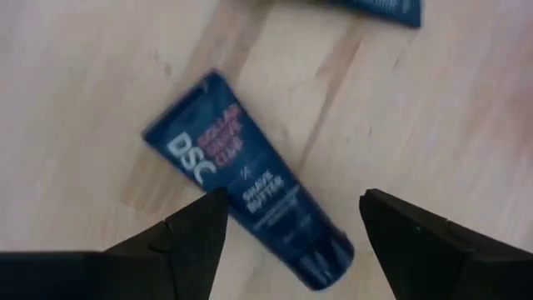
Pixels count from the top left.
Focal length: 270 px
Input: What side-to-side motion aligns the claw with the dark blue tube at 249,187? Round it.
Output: 0.02 m left
